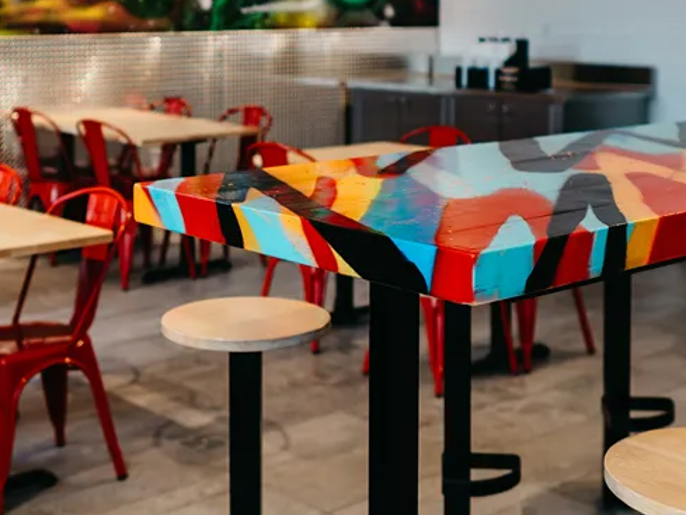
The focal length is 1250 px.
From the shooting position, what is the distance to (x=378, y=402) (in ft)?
7.10

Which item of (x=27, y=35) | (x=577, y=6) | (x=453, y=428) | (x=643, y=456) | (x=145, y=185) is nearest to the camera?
(x=643, y=456)

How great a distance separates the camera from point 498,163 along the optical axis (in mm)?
2801

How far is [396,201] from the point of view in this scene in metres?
2.27

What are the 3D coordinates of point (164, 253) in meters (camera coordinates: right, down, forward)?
(-0.96, -0.02, 6.72)

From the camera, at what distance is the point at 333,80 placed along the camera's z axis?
8.83 metres

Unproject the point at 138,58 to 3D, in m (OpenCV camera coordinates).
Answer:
(-1.28, -1.24, 7.70)

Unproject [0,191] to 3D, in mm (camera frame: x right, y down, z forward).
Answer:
(-1153, -221, 4155)

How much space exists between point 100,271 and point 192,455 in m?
0.78

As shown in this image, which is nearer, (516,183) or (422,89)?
(516,183)

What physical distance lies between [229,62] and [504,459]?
5336 millimetres

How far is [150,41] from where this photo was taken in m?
7.76

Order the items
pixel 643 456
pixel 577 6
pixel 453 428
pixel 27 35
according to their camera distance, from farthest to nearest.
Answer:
pixel 577 6
pixel 27 35
pixel 453 428
pixel 643 456

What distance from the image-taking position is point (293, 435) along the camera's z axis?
13.6ft

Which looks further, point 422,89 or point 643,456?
point 422,89

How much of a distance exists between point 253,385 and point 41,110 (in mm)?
4857

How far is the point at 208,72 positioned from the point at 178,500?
490 centimetres

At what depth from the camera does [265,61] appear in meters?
8.43

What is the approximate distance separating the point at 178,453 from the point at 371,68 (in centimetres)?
552

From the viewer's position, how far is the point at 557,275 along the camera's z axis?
193 cm

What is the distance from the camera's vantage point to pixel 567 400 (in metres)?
4.54

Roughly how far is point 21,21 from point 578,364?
399cm
